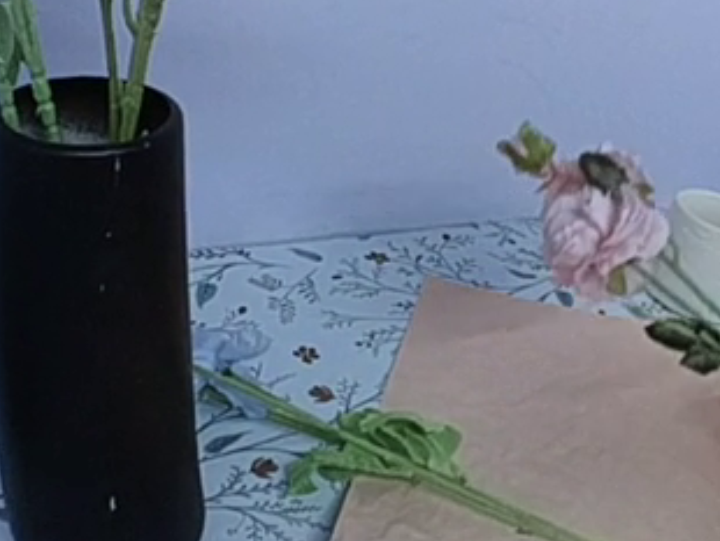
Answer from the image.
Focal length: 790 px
Say the depth of point (521, 472). In m, please. No need to be exact. Number only.
Answer:
0.44
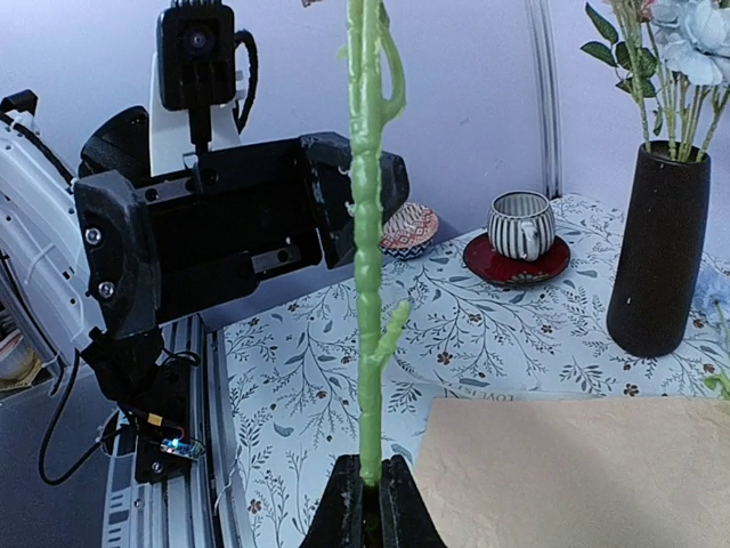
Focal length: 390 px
Say the depth of point (347, 190). In m, please. No need to be exact. Number only.
Answer:
0.18
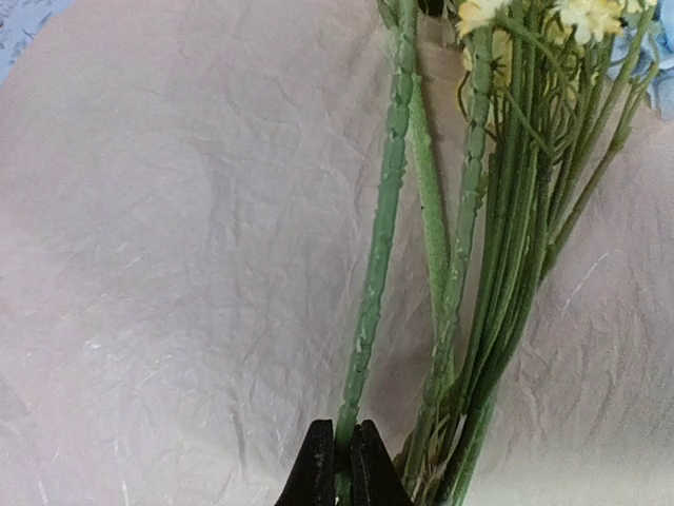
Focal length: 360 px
Say the depth of point (167, 363). In m, please. No need to be exact. Number only.
Answer:
0.12
